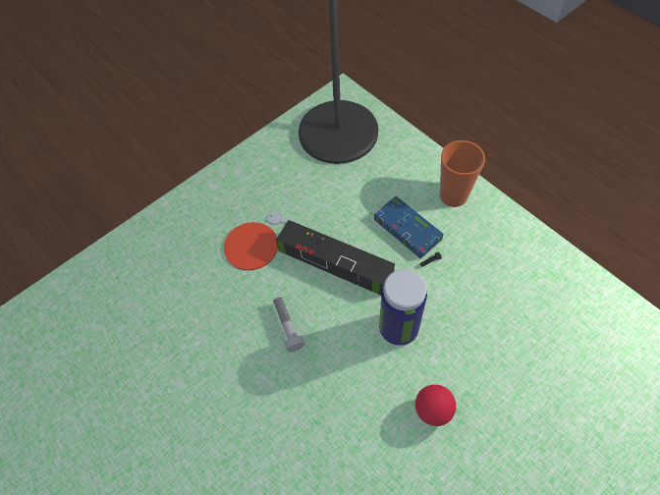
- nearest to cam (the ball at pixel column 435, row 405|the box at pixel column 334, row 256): the ball
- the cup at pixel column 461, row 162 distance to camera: 96 centimeters
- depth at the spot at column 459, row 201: 97 centimeters
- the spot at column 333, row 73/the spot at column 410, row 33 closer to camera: the spot at column 333, row 73
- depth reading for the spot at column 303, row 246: 91 centimeters
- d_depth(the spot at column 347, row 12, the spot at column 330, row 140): 159 centimeters
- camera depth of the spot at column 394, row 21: 259 centimeters
